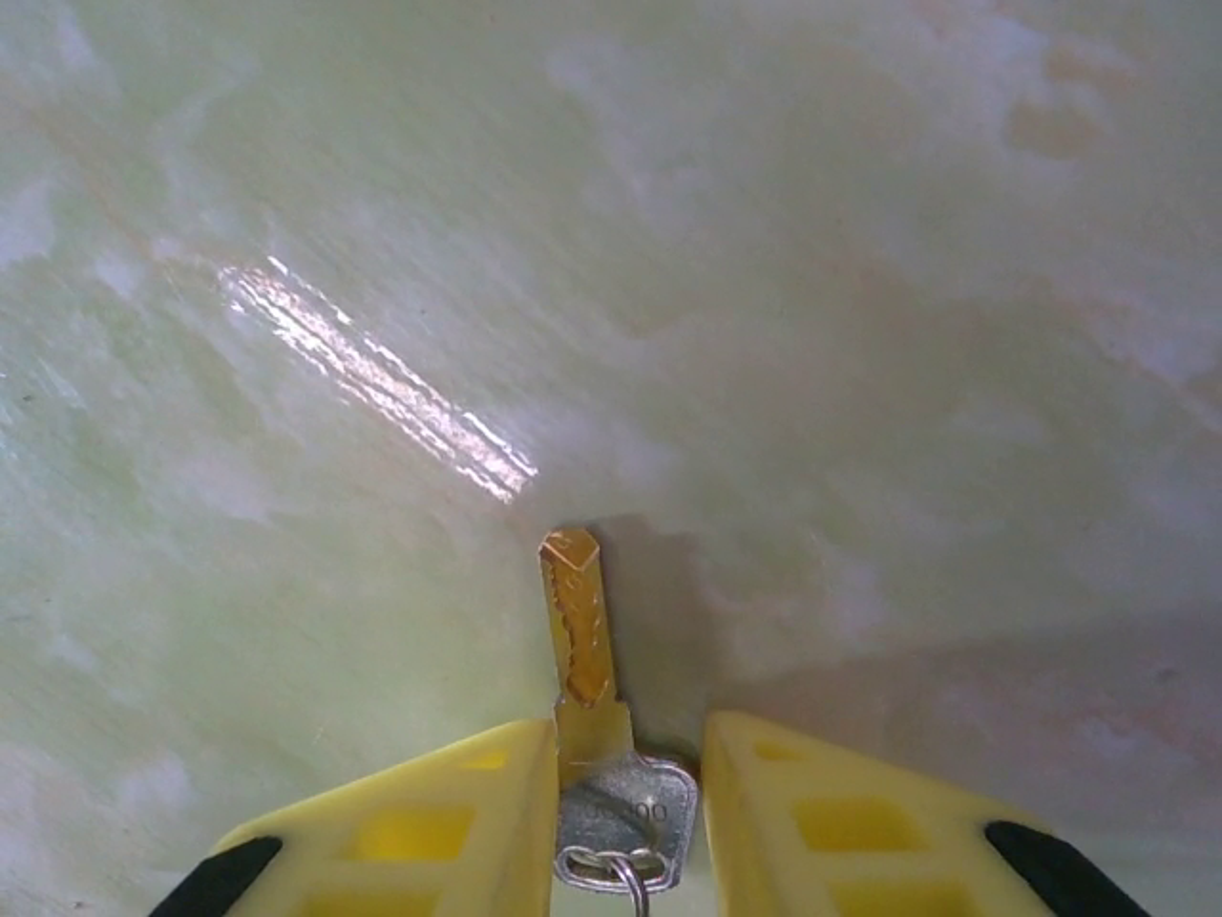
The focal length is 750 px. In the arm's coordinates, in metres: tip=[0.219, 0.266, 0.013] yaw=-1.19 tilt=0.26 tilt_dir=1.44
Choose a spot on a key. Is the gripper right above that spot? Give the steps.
Key: pixel (631, 803)
Where the gripper would land: (630, 751)
Gap right in the image ≈ 0.000 m
Gap up in the image ≈ -0.008 m
Image right, in the arm's axes = (cos(yaw), sin(yaw)) = (cos(-1.19), sin(-1.19)) = (0.372, -0.928)
Image up, in the arm's axes = (-sin(yaw), cos(yaw)) = (0.928, 0.372)
Move = gap right · image right + gap up · image up = 0.000 · (0.372, -0.928) + (-0.008) · (0.928, 0.372) = (-0.007, -0.003) m
Target = tip + move = (0.219, 0.266) + (-0.007, -0.003) = (0.212, 0.263) m
Distance to move = √((-0.007)² + (-0.003)²) = 0.008 m
Lined up (within 0.02 m)? 0.008 < 0.02, so yes
